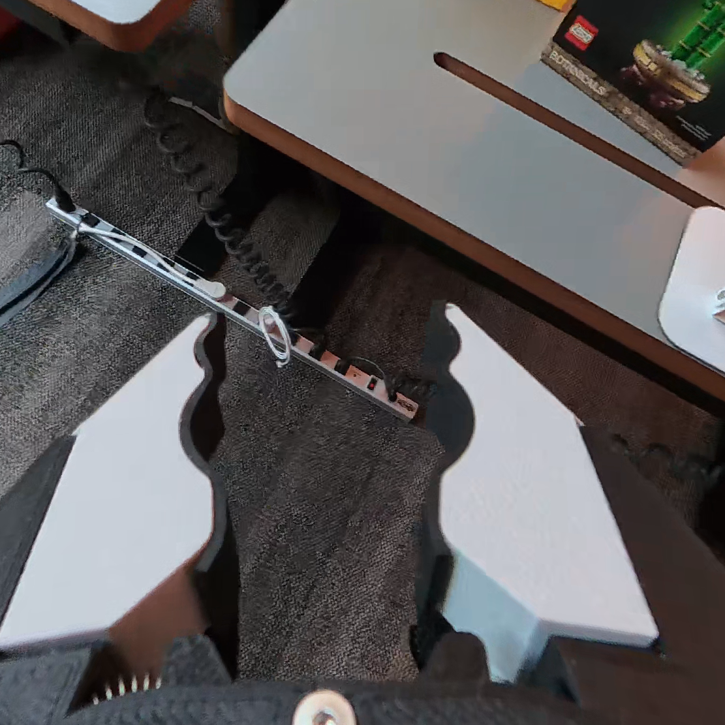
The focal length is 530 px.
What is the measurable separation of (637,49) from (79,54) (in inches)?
51.59

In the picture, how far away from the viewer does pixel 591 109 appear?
0.558 m

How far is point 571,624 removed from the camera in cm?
6.5

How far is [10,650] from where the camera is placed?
0.192ft

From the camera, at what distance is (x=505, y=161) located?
515mm

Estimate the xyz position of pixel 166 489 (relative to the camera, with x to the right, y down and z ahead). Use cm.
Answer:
(-3.0, 2.0, 7.9)

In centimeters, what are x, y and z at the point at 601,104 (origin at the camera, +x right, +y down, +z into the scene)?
(24.5, -26.9, 55.9)

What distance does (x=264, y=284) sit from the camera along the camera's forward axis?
94.5 cm

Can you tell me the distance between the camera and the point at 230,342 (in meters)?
1.133

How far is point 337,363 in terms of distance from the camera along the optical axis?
111.7 cm

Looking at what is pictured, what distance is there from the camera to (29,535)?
7.1 centimetres

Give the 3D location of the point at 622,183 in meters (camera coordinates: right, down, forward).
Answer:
(0.255, -0.177, 0.535)

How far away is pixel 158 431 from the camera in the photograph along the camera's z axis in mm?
90
